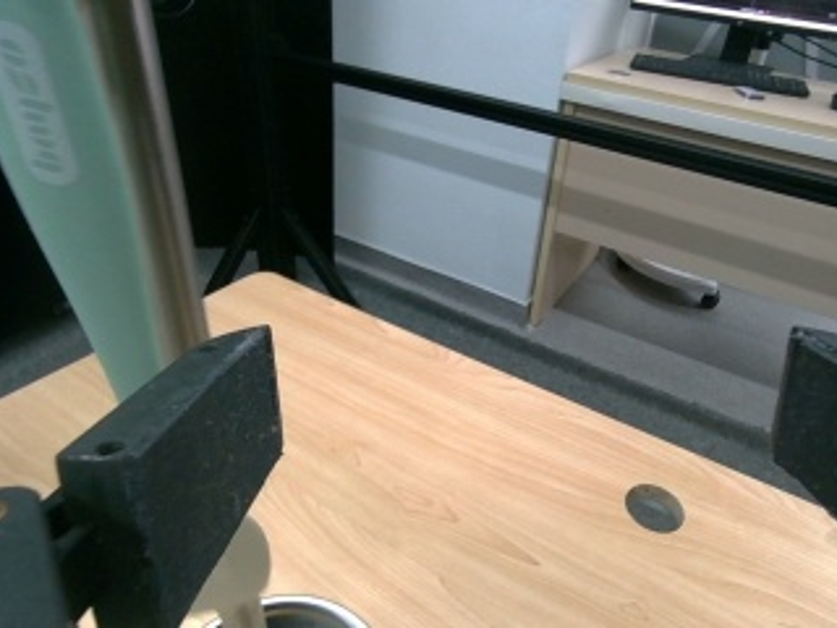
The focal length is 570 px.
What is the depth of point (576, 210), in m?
1.538
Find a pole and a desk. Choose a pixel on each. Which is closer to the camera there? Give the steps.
Pole: at (153, 168), depth: about 9.4 cm
Desk: at (788, 105), depth: about 126.1 cm
Compare the depths: 9.4 < 126.1
Closer: pole
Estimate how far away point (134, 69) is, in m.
0.086
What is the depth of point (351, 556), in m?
0.419
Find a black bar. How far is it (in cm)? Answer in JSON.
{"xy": [655, 145], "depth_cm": 101.2}
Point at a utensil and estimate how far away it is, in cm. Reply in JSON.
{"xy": [53, 197], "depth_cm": 8.9}
